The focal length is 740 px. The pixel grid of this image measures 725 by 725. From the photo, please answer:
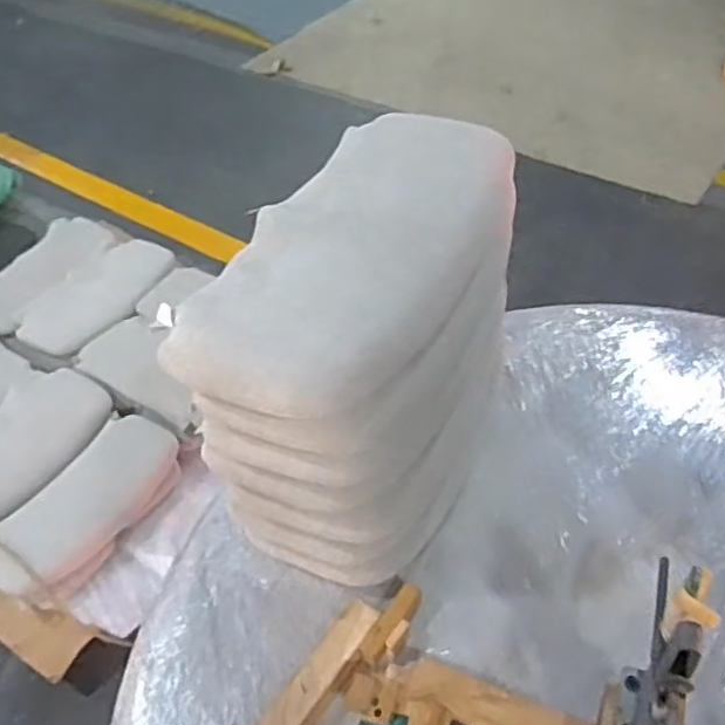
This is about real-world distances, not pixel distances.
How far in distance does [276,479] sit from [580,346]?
1.882 ft

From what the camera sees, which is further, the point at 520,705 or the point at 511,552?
the point at 511,552

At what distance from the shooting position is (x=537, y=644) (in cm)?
80.8

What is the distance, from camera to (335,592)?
2.862 feet

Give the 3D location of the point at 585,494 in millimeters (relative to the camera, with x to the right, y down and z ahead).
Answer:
(285, 167, 919)

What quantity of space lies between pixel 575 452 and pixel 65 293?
168.6 cm

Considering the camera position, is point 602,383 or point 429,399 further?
point 602,383

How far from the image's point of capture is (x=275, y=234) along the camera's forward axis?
30.14 inches

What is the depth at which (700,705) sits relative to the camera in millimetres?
739

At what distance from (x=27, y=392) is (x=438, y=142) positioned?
4.929 ft

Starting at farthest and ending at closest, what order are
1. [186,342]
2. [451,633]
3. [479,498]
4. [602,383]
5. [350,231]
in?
[602,383], [479,498], [451,633], [350,231], [186,342]

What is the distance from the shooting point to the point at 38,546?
1.583 meters

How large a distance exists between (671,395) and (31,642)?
4.469 feet

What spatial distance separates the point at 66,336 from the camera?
2075mm

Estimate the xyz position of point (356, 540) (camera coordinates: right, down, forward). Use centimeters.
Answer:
(-0.3, 18.3, 77.5)

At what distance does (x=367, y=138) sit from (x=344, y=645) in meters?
0.563

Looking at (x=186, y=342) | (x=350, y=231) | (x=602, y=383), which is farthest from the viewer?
(x=602, y=383)

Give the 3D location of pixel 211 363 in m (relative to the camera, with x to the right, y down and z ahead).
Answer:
(-0.126, 0.000, 0.652)

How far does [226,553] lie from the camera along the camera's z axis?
36.46 inches

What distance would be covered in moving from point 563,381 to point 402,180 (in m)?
0.435

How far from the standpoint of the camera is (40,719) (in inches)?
63.22

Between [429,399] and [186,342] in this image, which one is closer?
[186,342]

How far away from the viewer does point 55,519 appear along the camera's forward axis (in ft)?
5.277
